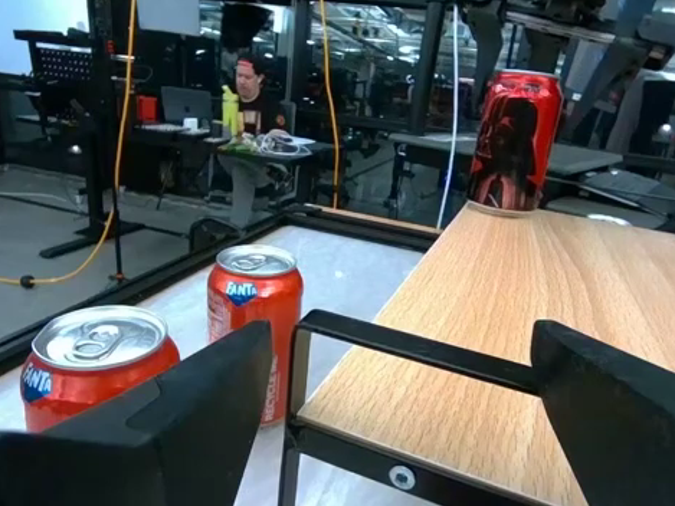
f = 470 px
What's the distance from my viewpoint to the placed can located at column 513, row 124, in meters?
0.386 meters
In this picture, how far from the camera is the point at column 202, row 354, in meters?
0.087 meters
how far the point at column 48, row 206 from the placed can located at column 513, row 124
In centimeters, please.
373.8 centimeters
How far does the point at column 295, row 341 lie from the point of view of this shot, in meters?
0.124 meters
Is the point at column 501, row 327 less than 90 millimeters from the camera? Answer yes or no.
no
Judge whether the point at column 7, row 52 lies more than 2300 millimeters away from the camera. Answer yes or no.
yes
